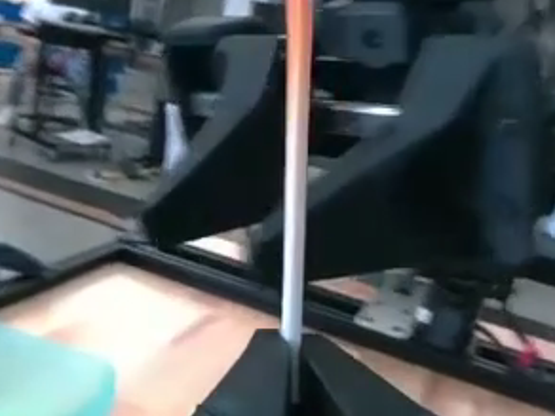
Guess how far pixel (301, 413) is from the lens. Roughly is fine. 4 in
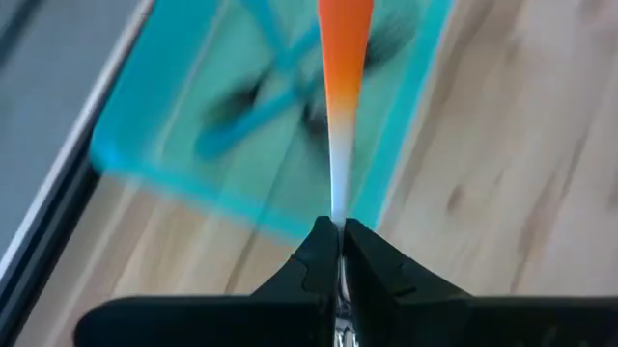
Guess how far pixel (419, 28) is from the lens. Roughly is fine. 10 in
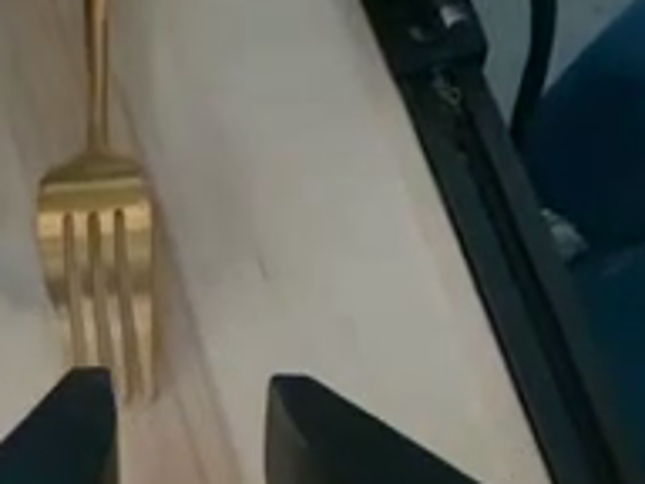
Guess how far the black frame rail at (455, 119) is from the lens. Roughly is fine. 11 in
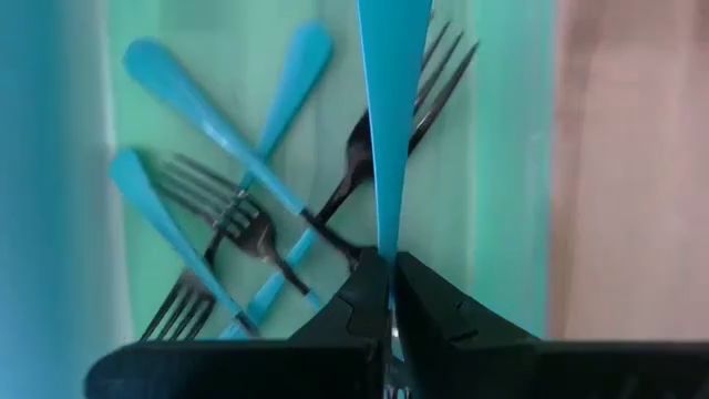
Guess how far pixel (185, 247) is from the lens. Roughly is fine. 6 in
